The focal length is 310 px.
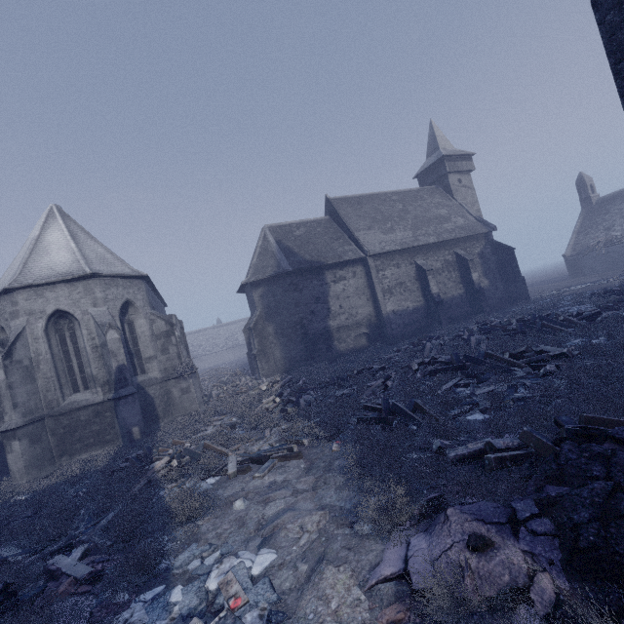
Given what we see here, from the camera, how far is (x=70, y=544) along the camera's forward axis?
6.12 meters

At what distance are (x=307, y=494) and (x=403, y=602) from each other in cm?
304

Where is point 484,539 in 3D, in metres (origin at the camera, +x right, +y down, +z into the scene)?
(1.75, 2.32, 3.17)

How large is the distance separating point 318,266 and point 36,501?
721 inches

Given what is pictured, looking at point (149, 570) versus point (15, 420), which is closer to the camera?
point (149, 570)

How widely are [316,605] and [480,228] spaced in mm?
30206

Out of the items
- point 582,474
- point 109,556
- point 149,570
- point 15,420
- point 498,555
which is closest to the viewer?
point 498,555

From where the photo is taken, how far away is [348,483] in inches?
229

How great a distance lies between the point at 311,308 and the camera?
2208 cm

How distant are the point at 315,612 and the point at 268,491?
306 cm

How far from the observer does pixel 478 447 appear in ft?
16.9

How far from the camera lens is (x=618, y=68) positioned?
175 inches

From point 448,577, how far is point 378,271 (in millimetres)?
21626

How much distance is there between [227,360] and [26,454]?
193ft

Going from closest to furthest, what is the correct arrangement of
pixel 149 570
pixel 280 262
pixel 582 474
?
1. pixel 582 474
2. pixel 149 570
3. pixel 280 262

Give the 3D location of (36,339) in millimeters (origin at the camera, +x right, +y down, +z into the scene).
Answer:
(-10939, 1104, 12391)

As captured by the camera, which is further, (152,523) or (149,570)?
(152,523)

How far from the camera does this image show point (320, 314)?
73.0ft

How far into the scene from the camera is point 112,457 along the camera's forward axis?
35.1 feet

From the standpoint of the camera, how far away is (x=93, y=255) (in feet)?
47.9

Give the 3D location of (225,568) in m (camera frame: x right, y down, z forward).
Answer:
(-1.21, 3.60, 4.37)

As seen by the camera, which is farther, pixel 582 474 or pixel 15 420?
pixel 15 420

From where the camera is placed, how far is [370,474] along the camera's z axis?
19.0 feet
